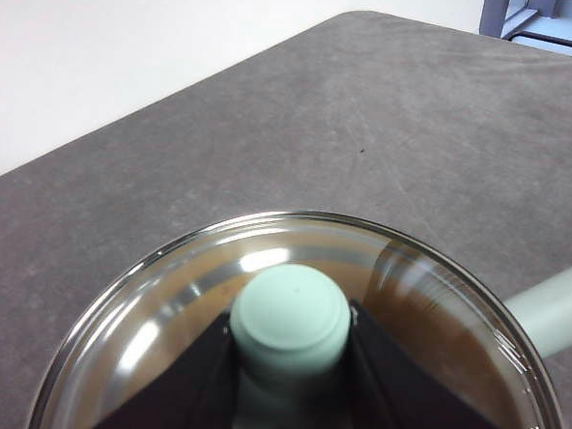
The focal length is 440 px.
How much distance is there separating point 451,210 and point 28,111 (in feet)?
1.498

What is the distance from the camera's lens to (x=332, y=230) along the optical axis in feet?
0.620

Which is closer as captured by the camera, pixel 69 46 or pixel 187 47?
pixel 69 46

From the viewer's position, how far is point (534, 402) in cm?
13.8

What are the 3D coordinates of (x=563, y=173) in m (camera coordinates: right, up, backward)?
(0.276, 0.041, -0.435)

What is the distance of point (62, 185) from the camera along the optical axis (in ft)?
1.553

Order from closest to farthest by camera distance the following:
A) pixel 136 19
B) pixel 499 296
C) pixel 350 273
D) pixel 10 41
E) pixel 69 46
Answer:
pixel 350 273, pixel 499 296, pixel 10 41, pixel 69 46, pixel 136 19

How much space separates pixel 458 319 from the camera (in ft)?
0.534

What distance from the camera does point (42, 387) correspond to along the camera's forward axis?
138mm

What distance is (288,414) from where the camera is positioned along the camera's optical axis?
0.107 meters

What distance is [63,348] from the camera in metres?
0.147

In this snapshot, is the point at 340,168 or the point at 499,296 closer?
the point at 499,296

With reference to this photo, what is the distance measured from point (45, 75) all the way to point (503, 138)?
19.96 inches

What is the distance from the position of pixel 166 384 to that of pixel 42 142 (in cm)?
51.7

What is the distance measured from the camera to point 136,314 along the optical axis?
16.5 cm

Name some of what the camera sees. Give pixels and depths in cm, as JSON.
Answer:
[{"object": "rounded mint knob", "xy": [291, 321], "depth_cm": 10.4}]

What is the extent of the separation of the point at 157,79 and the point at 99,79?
0.081 meters

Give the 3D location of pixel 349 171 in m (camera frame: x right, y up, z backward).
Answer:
(0.067, 0.046, -0.462)
